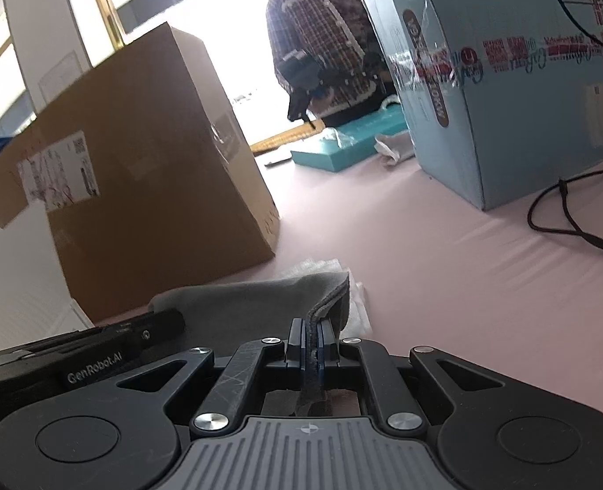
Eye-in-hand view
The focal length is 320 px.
Measured from the camera, the point at (443, 319) is 8 inches away.
The estimated distance from the point at (180, 2) to the point at (191, 178) is 125 inches.
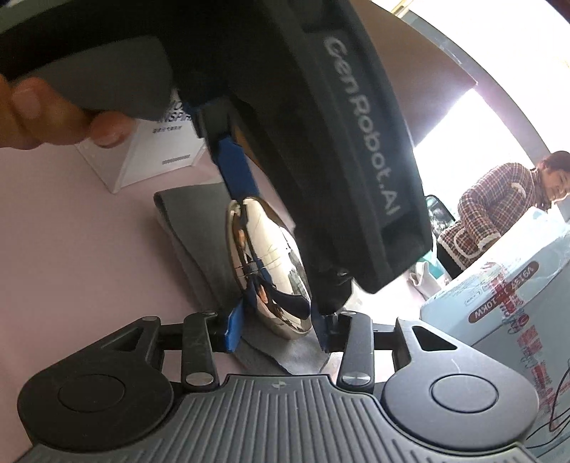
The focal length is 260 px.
Measured from the camera, the point at (167, 123) is 8 inches away.
The estimated distance from the point at (116, 352) to the point at (410, 359) is 3 inches.
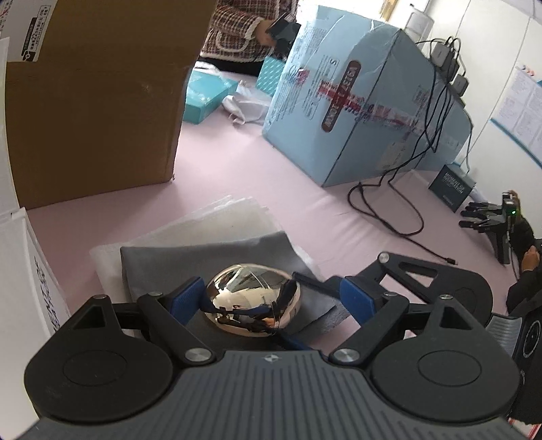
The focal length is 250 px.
Measured from the camera, the point at (160, 310) is 3 inches away.
The estimated distance from the point at (160, 310) to the point at (303, 159) is 14 inches.
